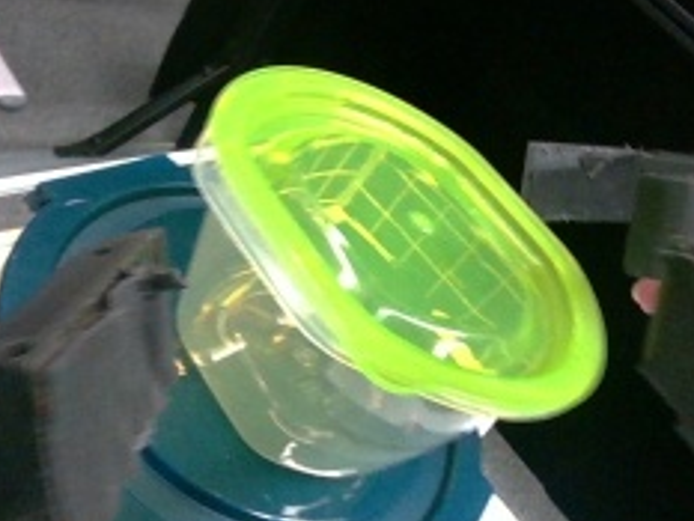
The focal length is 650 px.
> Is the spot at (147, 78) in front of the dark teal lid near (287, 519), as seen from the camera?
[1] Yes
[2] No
2
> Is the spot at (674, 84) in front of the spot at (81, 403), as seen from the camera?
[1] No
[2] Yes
1
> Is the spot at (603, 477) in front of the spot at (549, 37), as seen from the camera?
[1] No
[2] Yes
1
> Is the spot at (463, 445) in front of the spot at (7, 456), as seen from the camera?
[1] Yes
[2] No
2
